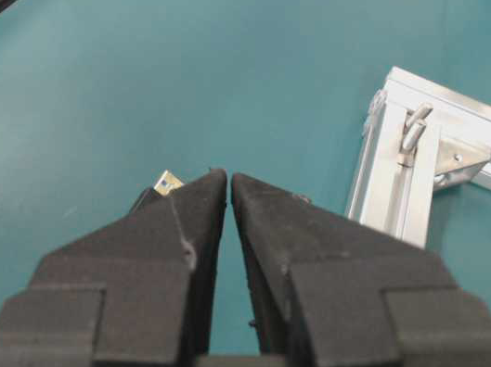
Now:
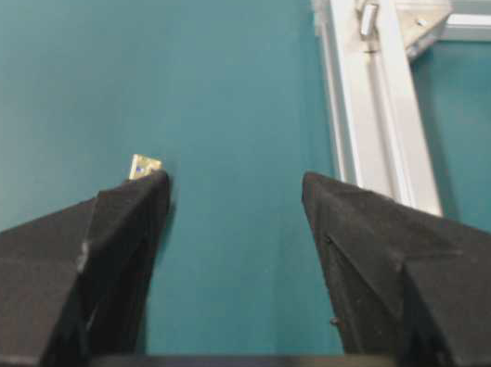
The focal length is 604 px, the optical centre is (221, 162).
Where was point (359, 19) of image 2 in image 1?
[404, 134]
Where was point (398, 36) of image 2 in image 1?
[433, 161]
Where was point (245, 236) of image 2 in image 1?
[232, 279]
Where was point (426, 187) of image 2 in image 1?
hidden
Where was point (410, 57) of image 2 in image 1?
[438, 185]
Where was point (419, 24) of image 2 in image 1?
[456, 159]
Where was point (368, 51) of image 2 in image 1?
[401, 163]
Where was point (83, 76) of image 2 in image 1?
[149, 91]
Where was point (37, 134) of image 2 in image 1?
[90, 123]
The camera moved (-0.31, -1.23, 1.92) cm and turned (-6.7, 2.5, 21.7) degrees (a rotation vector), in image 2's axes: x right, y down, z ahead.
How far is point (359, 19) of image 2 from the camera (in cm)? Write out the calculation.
Match in image 1: (404, 134)
Lens distortion: small
With the camera's turn undone = (404, 134) rotated by (6.7, -2.5, -21.7) degrees = (343, 3)
Parallax in x = 343 − 359 = -16 px
Pixels from centre = 343 − 221 = 122 px
Depth = (focal length × move right − pixels from centre × move ahead) / parallax = (604 × (-0.31) − 122 × 1.92) / (-16) = (-187.24 − 234.24) / (-16) = -421.48 / (-16) = 26.3 cm
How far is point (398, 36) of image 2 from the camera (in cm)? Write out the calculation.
Match in image 1: (433, 161)
Lens distortion: small
With the camera's turn undone = (433, 161) rotated by (6.7, -2.5, -21.7) degrees = (379, 18)
Parallax in x = 379 − 398 = -19 px
Pixels from centre = 379 − 221 = 158 px
Depth = (focal length × move right − pixels from centre × move ahead) / parallax = (604 × (-0.31) − 158 × 1.92) / (-19) = (-187.24 − 303.36) / (-19) = -490.6 / (-19) = 25.8 cm
